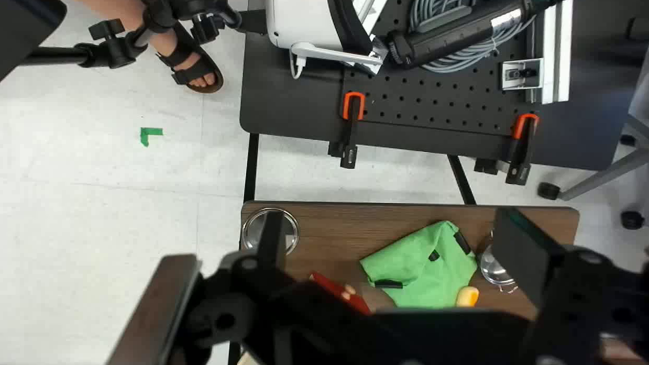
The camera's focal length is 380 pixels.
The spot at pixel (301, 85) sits 569 millimetres from the camera.
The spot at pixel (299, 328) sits 86 millimetres from the camera.
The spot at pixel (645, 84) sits 1410 millimetres from the camera.
